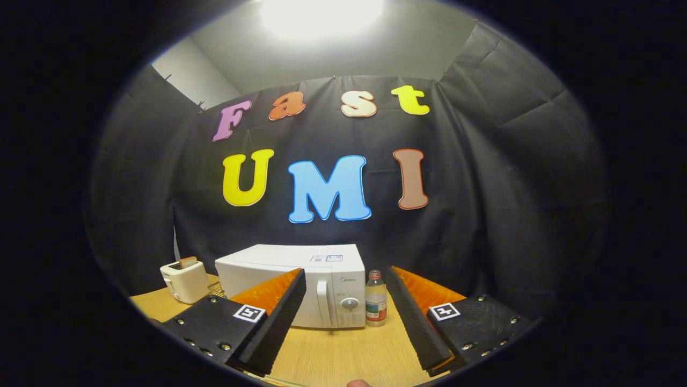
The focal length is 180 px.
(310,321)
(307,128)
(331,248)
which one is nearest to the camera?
(310,321)

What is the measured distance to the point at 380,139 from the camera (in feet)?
2.414

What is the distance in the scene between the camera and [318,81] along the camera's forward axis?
0.824 metres

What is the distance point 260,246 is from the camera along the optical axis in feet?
1.835

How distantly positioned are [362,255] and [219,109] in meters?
1.405

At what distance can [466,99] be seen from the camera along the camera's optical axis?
57.0cm

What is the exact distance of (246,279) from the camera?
331mm

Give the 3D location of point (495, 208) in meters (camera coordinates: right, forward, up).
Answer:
(0.567, 0.499, -0.034)

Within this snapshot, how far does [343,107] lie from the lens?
0.773 meters

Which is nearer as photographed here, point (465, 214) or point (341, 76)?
point (465, 214)

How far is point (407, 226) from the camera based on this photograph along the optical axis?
0.699 meters

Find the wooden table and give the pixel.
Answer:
(333, 349)

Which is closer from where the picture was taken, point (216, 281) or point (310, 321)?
point (310, 321)

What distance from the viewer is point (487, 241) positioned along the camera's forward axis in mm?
526

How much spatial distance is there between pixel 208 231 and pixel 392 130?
109.6 centimetres

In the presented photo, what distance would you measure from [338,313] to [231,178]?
32.67 inches

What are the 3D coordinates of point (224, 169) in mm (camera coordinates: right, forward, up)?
(-660, 753, 192)

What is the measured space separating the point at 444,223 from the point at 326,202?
0.519 m
